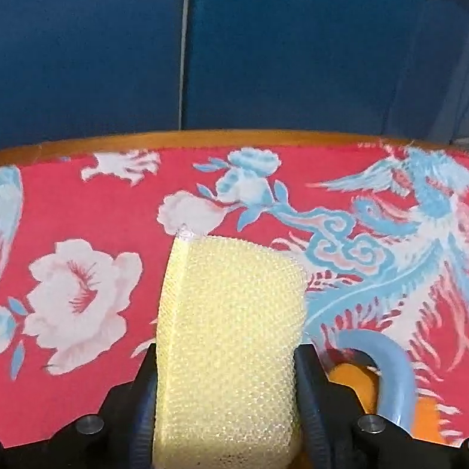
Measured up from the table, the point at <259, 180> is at 0.000 m.
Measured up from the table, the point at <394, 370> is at 0.032 m.
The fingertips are 0.018 m off the table.
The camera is 0.140 m above the table.
